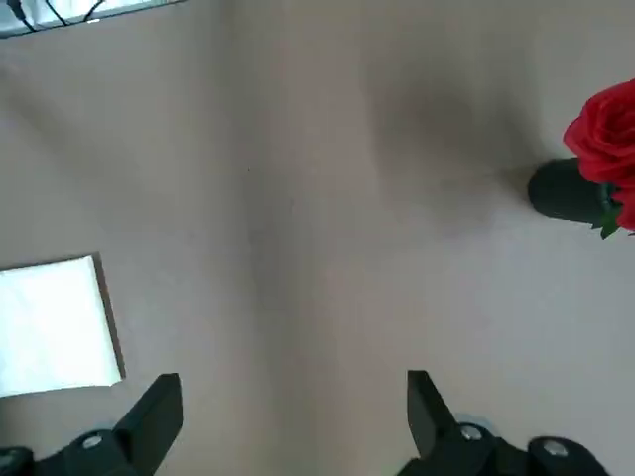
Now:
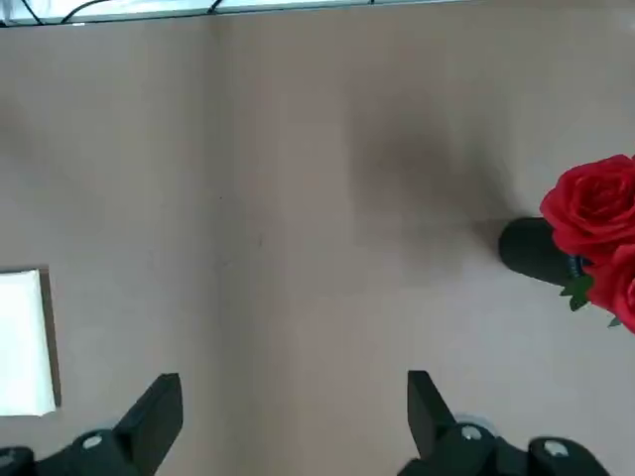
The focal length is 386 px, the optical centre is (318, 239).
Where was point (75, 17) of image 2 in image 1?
[96, 13]
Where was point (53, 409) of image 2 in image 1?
[120, 379]
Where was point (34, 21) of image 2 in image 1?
[59, 22]
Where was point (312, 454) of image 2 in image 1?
[358, 408]
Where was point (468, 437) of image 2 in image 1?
on the gripper
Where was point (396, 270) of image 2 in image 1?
[425, 226]
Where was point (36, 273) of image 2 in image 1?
[90, 259]
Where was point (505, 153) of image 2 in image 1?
[529, 96]
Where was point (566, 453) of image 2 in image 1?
on the gripper
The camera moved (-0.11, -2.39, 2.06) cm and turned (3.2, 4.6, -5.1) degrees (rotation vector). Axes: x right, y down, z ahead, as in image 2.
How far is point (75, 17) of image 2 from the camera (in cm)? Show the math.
Match in image 1: (96, 13)
Lens distortion: small
With the camera's turn undone = (96, 13) rotated by (-3.2, -4.6, 5.1) degrees = (82, 11)
Shift in x = 82 - 75 = 7 px, too small to triangulate
Estimated depth ≈ 63.7 cm
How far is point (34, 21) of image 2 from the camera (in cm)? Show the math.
Match in image 1: (59, 22)
Lens distortion: small
With the camera's turn undone = (59, 22) rotated by (-3.2, -4.6, 5.1) degrees = (41, 14)
Shift in x = 41 - 34 = 7 px, too small to triangulate
Estimated depth ≈ 63.9 cm
